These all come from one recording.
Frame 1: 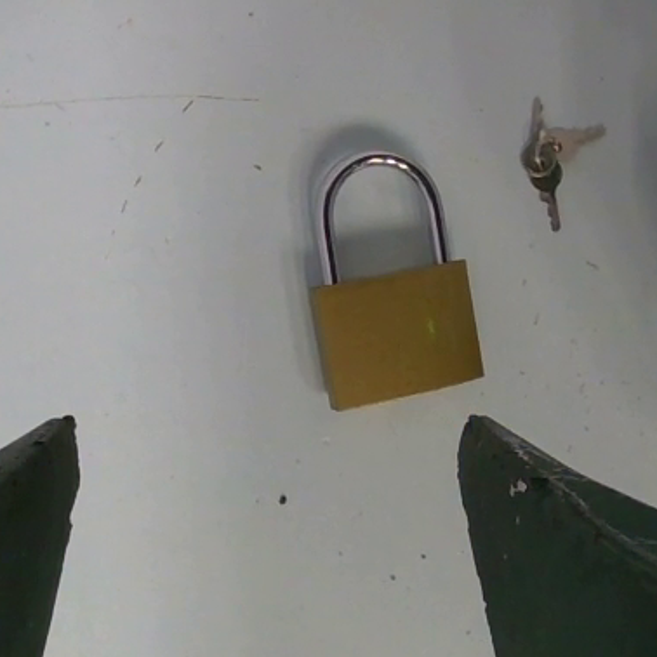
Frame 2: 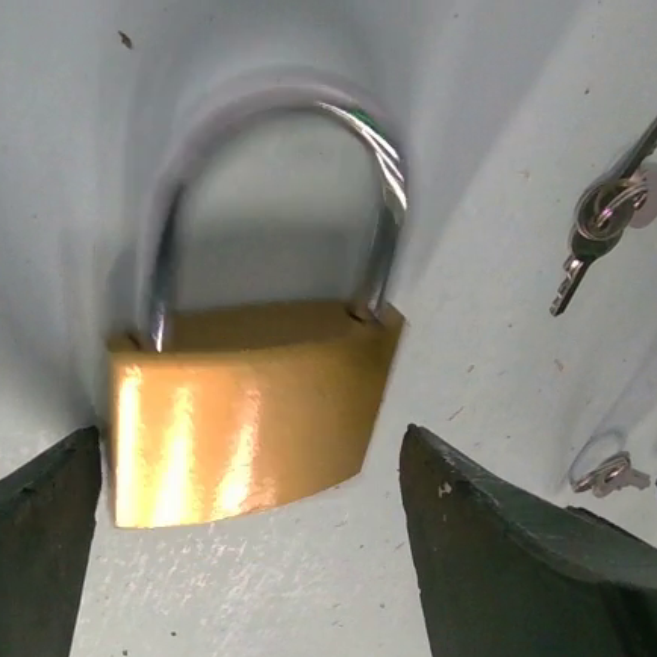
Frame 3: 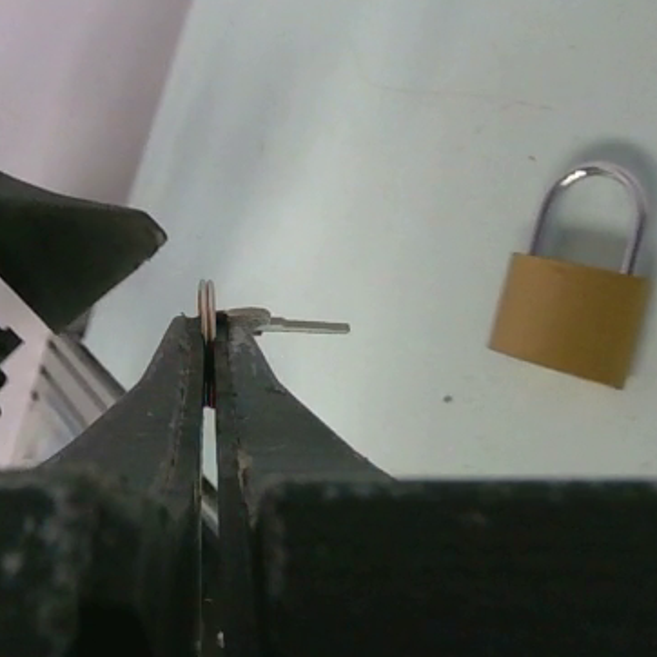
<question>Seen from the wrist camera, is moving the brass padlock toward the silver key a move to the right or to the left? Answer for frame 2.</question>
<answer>right</answer>
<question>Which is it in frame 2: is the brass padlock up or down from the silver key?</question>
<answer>down</answer>
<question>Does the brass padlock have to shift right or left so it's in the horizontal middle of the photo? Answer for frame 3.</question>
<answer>left</answer>
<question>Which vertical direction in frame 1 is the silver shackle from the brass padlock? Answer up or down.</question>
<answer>up</answer>
